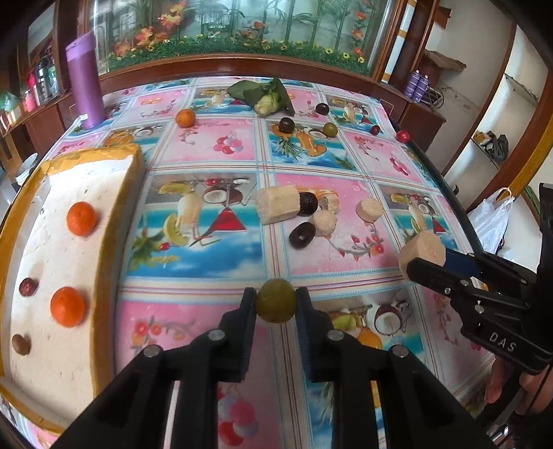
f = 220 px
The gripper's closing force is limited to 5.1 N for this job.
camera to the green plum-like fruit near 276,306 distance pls 10.5 cm
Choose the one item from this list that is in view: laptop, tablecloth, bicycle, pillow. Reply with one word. Tablecloth
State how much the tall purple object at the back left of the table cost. I can't tell its price from the photo.
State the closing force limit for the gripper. 5.1 N
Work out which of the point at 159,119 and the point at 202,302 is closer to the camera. the point at 202,302
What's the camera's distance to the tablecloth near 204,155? 25.1 cm
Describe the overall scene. A table with a colorful, patterned cloth has fruit-like items and pale chunks scattered across it, with a yellow-rimmed tray on the left. Black gripper jaws in the foreground hold a round greenish item, and another black gripper on the right holds a pale piece. Behind the table are a curved wooden-framed window and plants with flowers.
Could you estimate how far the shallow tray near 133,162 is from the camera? 17.6 cm
